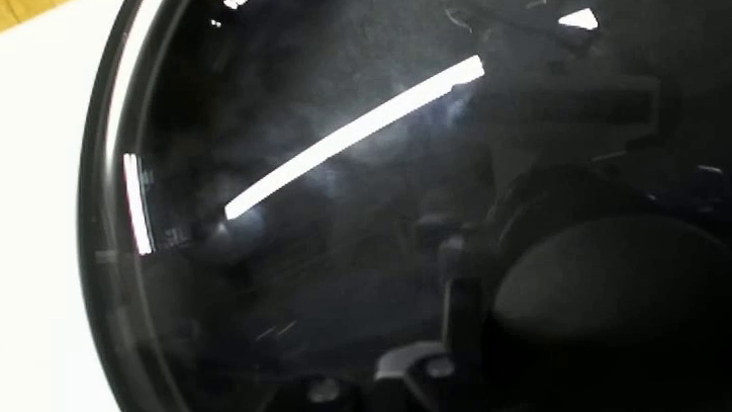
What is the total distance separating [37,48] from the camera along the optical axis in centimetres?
27.4

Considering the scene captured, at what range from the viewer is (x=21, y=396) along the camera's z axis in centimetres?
30.7

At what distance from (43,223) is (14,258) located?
19 millimetres

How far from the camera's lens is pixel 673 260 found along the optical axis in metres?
0.138

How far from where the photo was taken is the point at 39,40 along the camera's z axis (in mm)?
273

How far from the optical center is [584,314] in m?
0.141

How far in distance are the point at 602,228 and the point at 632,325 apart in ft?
0.067

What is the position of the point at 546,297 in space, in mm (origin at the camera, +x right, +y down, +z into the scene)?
(36, 18, 143)

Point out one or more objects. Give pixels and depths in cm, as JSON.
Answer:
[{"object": "round black knob", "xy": [623, 281], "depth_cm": 14.0}]

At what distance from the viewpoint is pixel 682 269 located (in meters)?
0.138

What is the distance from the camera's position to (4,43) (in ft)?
0.905

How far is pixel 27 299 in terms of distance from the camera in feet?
0.973

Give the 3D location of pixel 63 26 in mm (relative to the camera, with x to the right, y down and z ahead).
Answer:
(-101, -60, 271)

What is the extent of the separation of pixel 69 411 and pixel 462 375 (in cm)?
23.5
